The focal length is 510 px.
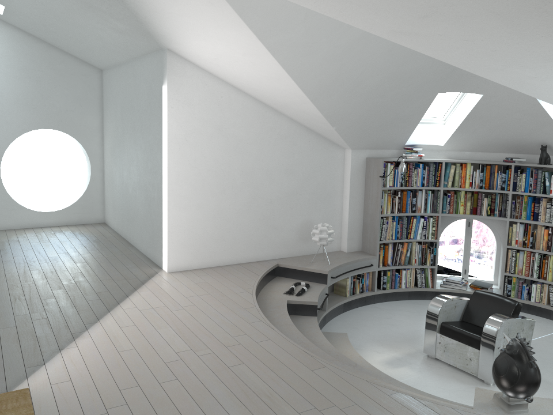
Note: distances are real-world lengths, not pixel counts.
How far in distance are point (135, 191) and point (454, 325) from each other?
14.7 ft

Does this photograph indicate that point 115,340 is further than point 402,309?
No

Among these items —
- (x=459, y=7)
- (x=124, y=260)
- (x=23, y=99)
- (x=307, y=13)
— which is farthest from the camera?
(x=23, y=99)

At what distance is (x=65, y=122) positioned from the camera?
839cm

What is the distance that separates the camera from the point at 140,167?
6865 mm

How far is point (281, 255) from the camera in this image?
22.8 ft

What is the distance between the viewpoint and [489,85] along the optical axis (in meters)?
6.04

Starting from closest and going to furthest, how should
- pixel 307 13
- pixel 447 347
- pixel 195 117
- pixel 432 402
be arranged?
pixel 432 402, pixel 307 13, pixel 447 347, pixel 195 117

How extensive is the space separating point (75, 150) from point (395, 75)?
11.9m

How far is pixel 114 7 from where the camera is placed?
5017mm

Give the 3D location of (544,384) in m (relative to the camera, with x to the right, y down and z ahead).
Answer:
(2.67, 1.76, 5.15)

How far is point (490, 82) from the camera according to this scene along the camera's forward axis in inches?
236

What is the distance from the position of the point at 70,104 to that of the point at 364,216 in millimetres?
5114

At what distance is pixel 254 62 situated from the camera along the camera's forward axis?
500 centimetres

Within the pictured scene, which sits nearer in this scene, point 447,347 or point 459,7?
point 459,7

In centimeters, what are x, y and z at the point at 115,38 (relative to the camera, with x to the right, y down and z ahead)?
(-197, -206, 619)

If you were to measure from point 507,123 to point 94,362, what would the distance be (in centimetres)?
567

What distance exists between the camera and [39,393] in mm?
3401

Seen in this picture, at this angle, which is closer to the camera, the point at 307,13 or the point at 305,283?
the point at 307,13

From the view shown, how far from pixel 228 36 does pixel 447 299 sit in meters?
3.57

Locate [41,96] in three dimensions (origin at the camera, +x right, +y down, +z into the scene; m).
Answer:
(-3.77, -1.78, 8.15)

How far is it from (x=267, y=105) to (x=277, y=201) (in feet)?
4.15

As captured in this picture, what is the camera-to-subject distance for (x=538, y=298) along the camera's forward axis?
6.99 metres
